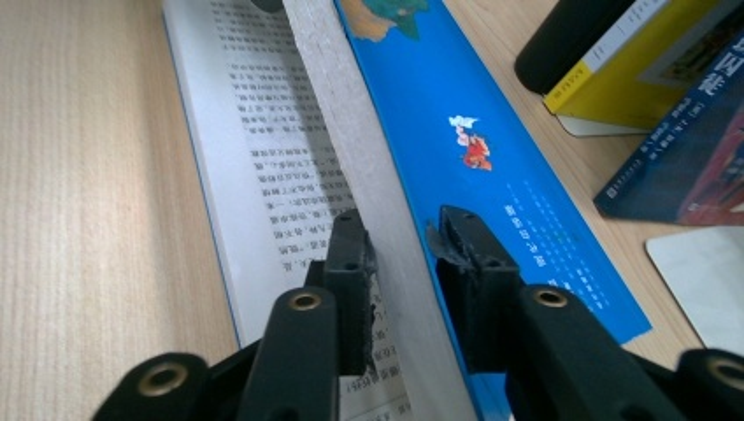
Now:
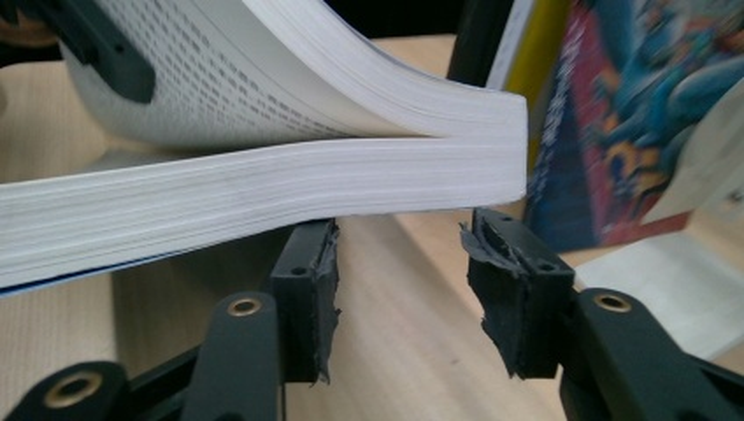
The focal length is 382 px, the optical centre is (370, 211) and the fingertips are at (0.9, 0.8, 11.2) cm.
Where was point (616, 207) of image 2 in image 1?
[715, 187]
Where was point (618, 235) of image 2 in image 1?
[698, 216]
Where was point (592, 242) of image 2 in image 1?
[673, 217]
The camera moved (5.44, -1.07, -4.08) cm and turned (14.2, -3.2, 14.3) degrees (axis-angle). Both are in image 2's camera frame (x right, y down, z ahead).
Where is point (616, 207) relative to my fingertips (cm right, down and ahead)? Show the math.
In image 1: (715, 187)
Lens distortion: small
Without the rotation = (715, 187) rotated by (-14.2, 3.2, -14.3) degrees = (745, 191)
Shift in x = 745 - 616 = 129 px
Pixels from centre = 745 - 370 = 375 px
Depth = (focal length * move right - pixels from centre * move ahead) / shift = (382 * 5.44 - 375 * (-4.08)) / 129 = (2078.08 - (-1530)) / 129 = 3608.08 / 129 = 28.0 cm
Right of the camera: about 18.2 cm
Down from the camera: about -0.3 cm
Offset = (right, down, depth) - fingertips = (18.2, -0.3, 28.0) - (0.9, 0.8, 11.2) = (17.3, -1.1, 16.8) cm
If I closed now, would that point be between the fingertips? no
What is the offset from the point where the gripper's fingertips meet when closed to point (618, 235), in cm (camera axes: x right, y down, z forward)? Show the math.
In image 1: (698, 216)
Lens distortion: small
Without the rotation = (698, 216) rotated by (-14.2, 3.2, -14.3) degrees = (742, 224)
Shift in x = 742 - 618 = 124 px
Pixels from centre = 742 - 370 = 372 px
Depth = (focal length * move right - pixels from centre * move ahead) / shift = (382 * 5.44 - 372 * (-4.08)) / 124 = (2078.08 - (-1517.76)) / 124 = 3595.84 / 124 = 29.0 cm
Right of the camera: about 19.0 cm
Down from the camera: about 1.8 cm
Offset = (right, down, depth) - fingertips = (19.0, 1.8, 29.0) - (0.9, 0.8, 11.2) = (18.1, 1.0, 17.8) cm
If I closed now, would that point be between the fingertips? no
